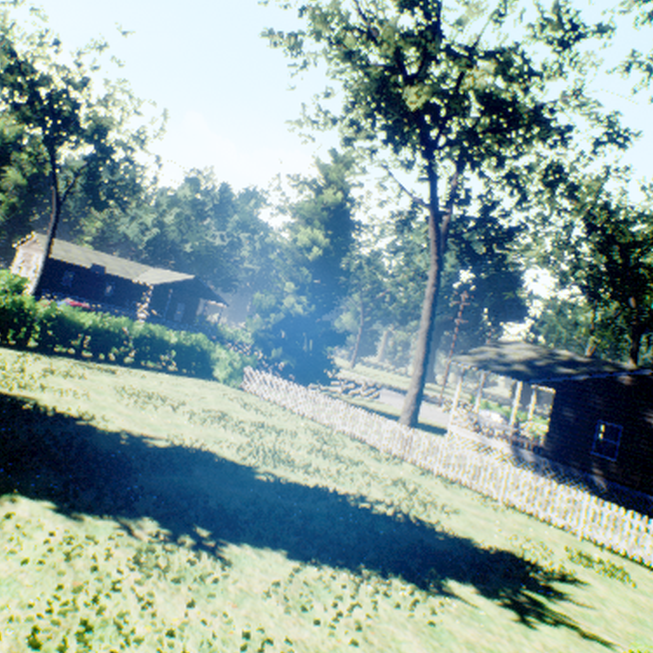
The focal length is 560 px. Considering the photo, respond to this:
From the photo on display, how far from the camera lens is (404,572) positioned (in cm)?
1160

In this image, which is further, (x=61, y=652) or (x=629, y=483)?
(x=629, y=483)

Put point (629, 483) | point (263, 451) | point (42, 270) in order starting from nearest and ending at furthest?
1. point (263, 451)
2. point (629, 483)
3. point (42, 270)

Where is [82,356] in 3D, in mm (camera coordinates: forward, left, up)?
(26385, 11997, -1370)

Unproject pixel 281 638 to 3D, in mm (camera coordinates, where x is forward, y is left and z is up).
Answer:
(7986, 675, -4083)

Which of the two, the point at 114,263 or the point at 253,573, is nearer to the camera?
the point at 253,573

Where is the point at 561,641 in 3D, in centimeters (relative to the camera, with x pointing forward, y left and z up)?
(1092, -393, -532)

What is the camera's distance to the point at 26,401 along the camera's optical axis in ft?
50.4

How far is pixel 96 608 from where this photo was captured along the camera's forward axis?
7.19 metres

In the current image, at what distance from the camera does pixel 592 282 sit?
50.4 metres

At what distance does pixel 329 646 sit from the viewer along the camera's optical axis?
8.19m

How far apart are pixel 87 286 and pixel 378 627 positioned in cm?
5765

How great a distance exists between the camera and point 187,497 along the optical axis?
11845 millimetres

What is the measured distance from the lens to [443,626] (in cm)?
998

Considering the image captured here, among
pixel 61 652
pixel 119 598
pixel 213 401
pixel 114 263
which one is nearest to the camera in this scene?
pixel 61 652

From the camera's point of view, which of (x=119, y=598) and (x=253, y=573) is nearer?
(x=119, y=598)

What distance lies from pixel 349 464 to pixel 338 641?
11.7 meters

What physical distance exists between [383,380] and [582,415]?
5453 cm

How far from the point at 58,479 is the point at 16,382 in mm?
8084

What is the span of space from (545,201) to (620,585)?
37.9m

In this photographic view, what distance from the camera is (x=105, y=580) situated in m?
7.87

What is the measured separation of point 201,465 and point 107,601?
23.4 ft

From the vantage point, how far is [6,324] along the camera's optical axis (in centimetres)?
2320
